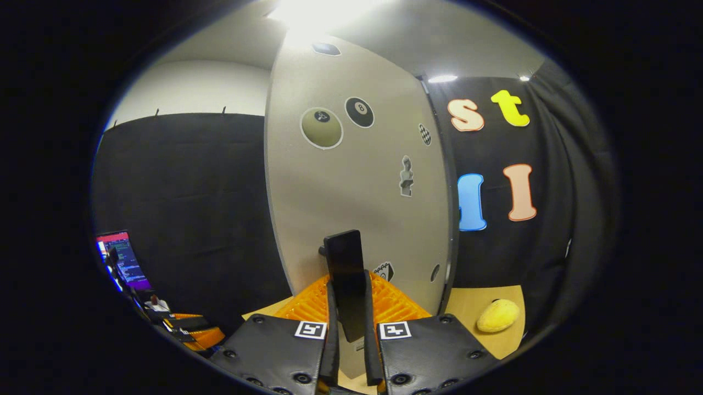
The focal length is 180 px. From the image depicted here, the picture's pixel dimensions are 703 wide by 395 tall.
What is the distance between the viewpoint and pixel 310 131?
14.5cm

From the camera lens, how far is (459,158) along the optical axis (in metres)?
0.732

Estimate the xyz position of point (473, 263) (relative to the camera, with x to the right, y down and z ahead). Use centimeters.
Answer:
(61.9, 35.6, 68.8)

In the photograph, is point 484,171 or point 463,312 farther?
point 484,171

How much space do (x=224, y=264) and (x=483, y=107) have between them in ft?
5.625

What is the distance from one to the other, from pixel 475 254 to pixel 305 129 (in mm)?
937

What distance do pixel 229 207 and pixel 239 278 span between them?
0.471m

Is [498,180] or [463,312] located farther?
[498,180]

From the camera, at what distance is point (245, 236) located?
82.3 centimetres

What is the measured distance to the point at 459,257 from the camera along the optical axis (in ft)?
2.410

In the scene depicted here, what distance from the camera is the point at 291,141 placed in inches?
5.22

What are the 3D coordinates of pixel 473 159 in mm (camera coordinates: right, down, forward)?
(592, -233, 690)

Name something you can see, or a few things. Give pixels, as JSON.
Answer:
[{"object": "grey cabinet door", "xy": [357, 181]}, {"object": "plush", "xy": [497, 316]}]

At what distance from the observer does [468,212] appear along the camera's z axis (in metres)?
0.718

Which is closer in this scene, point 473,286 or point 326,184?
point 326,184

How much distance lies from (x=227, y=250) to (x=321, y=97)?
97.7cm

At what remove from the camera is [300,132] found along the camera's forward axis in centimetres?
13.9

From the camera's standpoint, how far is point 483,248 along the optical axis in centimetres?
66.5
